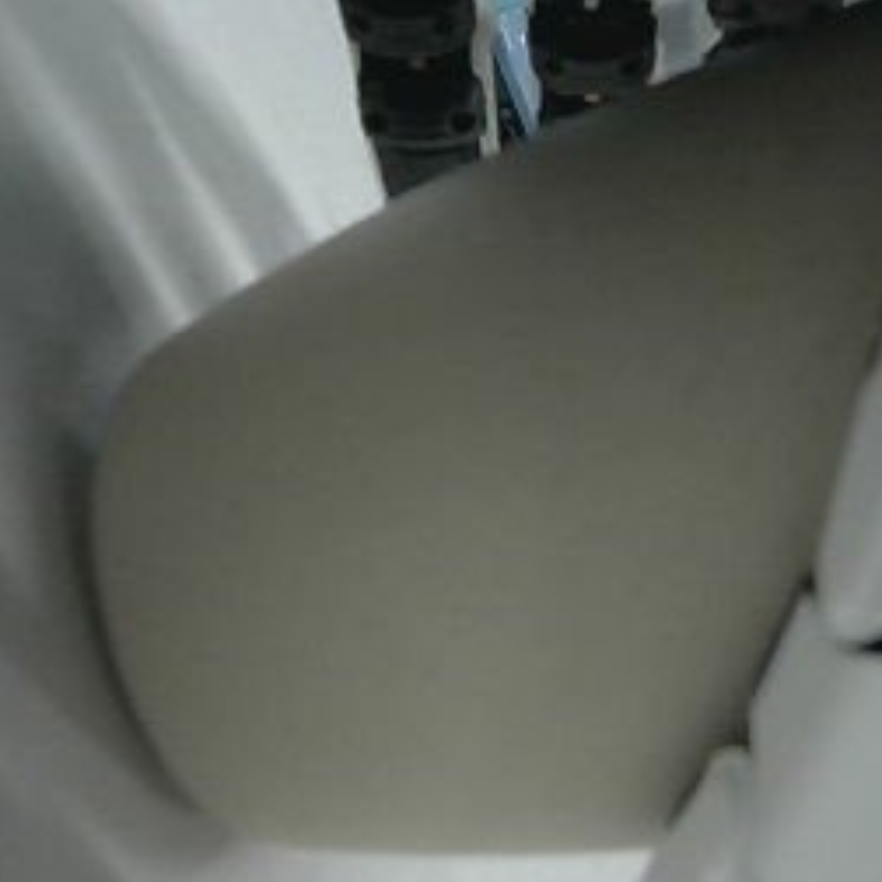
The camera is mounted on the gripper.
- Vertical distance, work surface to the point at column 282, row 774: 0.02 m
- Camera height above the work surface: 0.07 m
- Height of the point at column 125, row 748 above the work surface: 0.00 m
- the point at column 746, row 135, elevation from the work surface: 0.07 m
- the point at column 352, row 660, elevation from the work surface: 0.03 m
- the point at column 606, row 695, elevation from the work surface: 0.05 m
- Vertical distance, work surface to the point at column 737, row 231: 0.07 m
